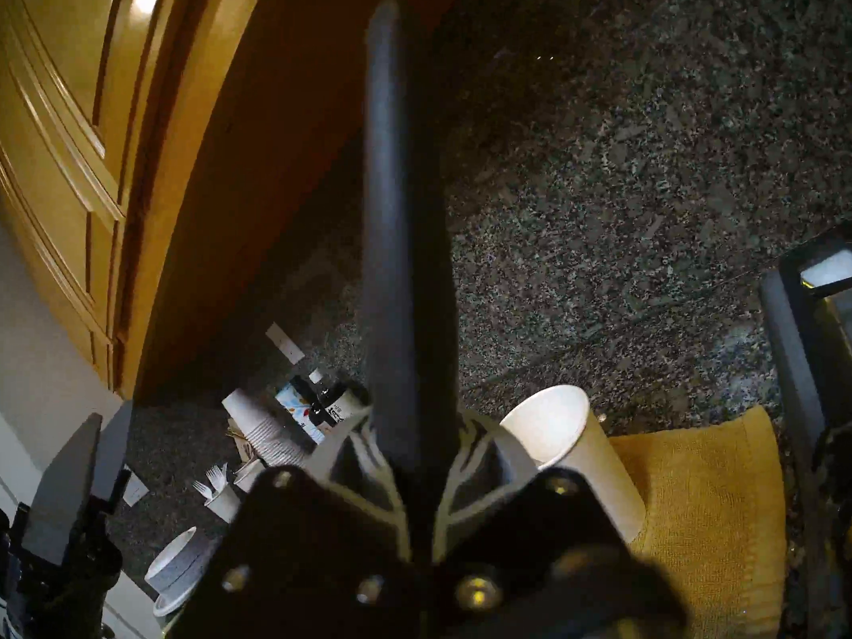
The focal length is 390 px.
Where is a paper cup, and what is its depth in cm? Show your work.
Position in the image: (556, 428)
Opposite edges: (532, 395), (643, 521)
Size in pixels = sqrt((643 - 532)**2 + (521 - 395)**2) = 168 px
Real size ~ 12.4 cm
Depth = focal length * real size / size in pixels = 390 * 12.4 / 168 = 28.8 cm
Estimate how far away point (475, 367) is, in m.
0.686
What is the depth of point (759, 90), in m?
0.315
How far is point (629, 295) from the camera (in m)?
0.490
